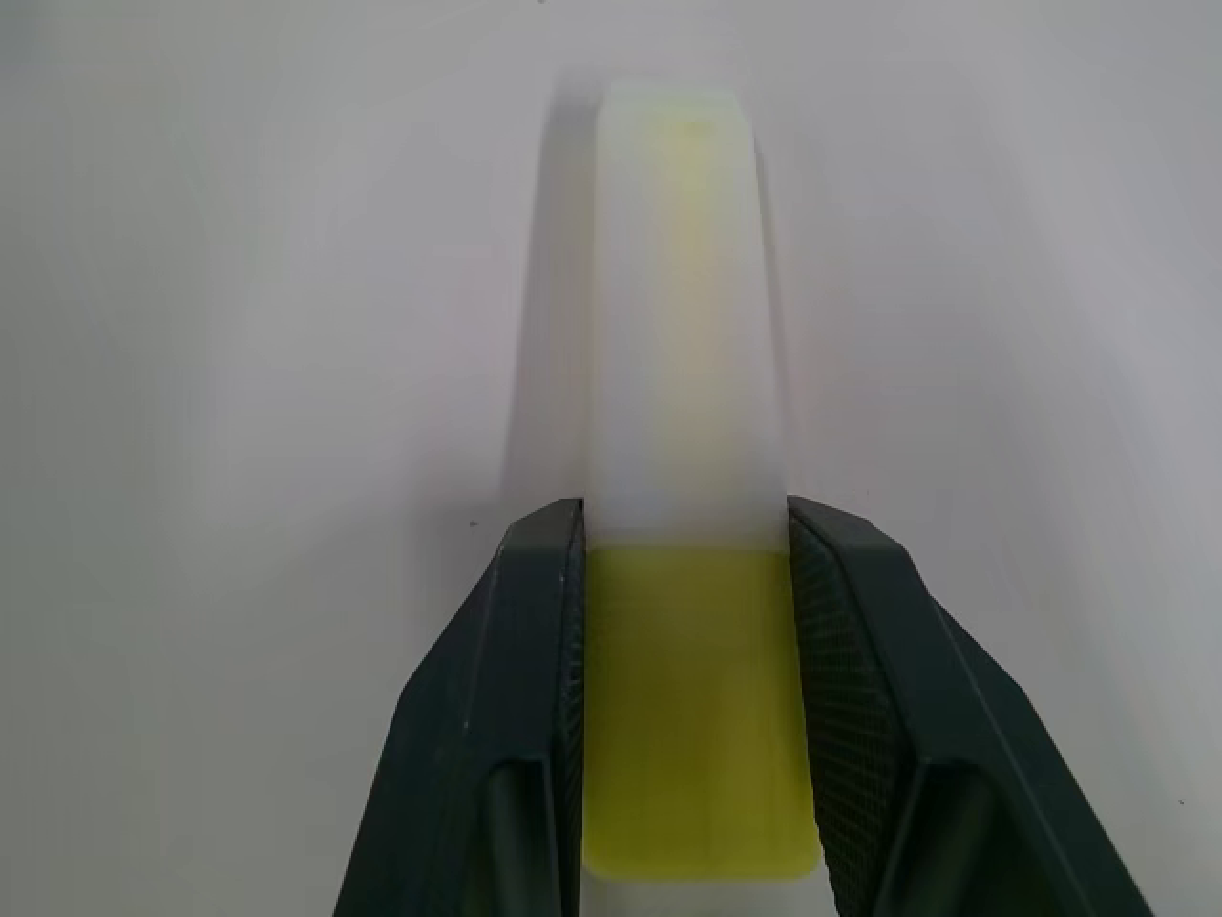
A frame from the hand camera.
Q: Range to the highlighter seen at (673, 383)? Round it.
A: Roughly 10 centimetres.
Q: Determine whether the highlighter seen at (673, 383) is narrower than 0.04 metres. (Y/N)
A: Y
